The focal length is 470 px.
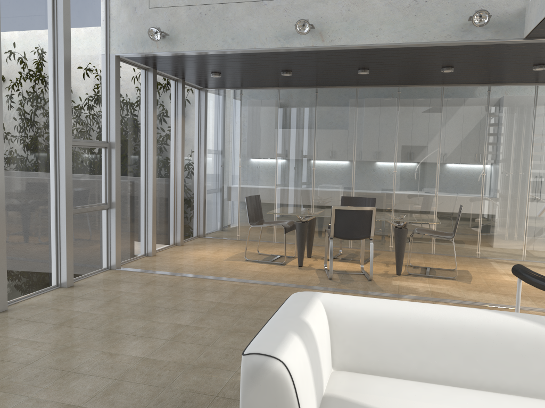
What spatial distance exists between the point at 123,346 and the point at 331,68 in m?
4.41

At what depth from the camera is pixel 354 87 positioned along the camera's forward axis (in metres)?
7.73

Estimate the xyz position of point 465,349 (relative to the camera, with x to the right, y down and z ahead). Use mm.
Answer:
(937, 708, 2286)

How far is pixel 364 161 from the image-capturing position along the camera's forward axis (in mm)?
7808

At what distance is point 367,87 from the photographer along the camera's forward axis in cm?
776

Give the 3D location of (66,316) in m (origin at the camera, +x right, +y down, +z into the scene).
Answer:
(-1.85, 1.01, 4.25)

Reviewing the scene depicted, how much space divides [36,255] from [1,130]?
134 centimetres

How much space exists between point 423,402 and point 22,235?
13.4 ft

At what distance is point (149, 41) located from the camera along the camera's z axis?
565 cm

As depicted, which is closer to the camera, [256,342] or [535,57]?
[256,342]

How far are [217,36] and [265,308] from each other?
3.11 m

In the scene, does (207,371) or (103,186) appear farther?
(103,186)

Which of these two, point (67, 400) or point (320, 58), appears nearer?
point (67, 400)

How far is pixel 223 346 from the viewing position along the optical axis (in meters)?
3.67

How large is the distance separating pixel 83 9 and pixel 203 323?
3.81m

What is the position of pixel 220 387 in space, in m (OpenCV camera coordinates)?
(-0.33, 1.17, 3.00)

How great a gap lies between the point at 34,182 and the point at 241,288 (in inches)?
95.9

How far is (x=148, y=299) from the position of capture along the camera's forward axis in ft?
15.8

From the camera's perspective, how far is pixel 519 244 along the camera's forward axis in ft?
23.9

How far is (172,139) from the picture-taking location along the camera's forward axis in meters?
7.58

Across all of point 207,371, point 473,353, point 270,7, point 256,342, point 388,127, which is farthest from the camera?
point 388,127

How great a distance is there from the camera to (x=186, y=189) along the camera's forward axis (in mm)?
8134

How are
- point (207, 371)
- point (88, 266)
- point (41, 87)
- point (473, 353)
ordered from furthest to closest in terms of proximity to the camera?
1. point (88, 266)
2. point (41, 87)
3. point (207, 371)
4. point (473, 353)
